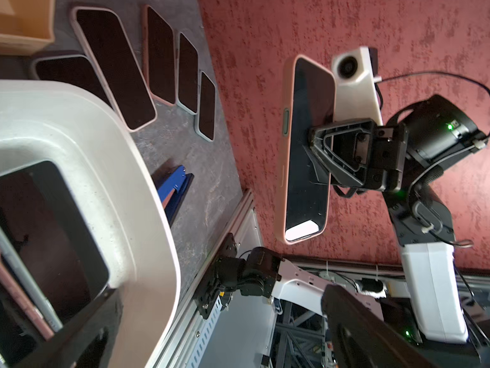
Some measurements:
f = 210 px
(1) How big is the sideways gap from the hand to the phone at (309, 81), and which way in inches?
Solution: My estimate is 3 inches right.
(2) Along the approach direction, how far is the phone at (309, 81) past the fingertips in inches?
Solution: 5 inches forward.
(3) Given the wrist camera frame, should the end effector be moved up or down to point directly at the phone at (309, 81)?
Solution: Direction: up.
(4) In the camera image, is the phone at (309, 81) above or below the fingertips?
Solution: The phone at (309, 81) appears above the fingertips in the camera image.
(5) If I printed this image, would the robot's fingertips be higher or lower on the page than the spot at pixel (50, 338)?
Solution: In the image, the robot's fingertips appear higher than the spot at pixel (50, 338).
